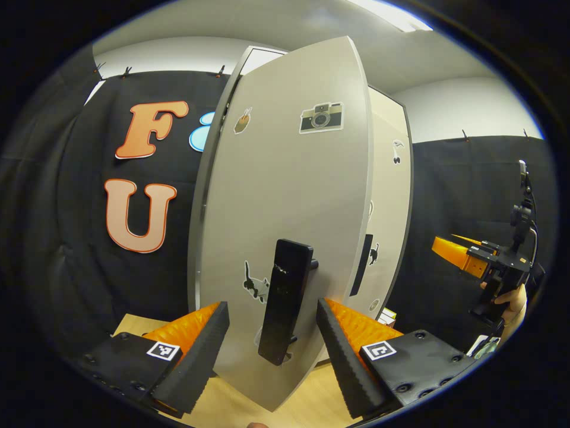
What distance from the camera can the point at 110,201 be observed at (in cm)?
50.2

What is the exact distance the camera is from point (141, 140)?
536 millimetres

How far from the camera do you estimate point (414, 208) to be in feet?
2.661

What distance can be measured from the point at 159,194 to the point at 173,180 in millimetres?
79

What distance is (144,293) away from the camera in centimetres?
58.1

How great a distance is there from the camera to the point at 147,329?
45.5 centimetres

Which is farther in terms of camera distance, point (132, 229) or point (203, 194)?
point (132, 229)

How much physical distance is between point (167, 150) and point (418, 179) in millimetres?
1191

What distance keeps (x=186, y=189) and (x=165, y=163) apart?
0.471 feet

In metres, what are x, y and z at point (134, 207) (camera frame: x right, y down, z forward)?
(-0.568, -0.030, 0.555)

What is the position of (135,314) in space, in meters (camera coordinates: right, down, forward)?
(-0.677, 0.536, 0.549)

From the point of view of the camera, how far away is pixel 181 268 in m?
0.651

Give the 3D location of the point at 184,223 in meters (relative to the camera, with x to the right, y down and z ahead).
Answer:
(-0.375, 0.040, 0.644)

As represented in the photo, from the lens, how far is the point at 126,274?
0.546 meters

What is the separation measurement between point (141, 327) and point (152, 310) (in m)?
0.147

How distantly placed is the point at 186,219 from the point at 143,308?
0.540m

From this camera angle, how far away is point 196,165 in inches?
25.35

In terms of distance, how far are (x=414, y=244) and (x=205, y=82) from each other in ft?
4.447

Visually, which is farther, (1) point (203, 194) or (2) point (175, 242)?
(2) point (175, 242)

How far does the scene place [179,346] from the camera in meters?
0.068

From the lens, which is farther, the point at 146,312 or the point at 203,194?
the point at 146,312
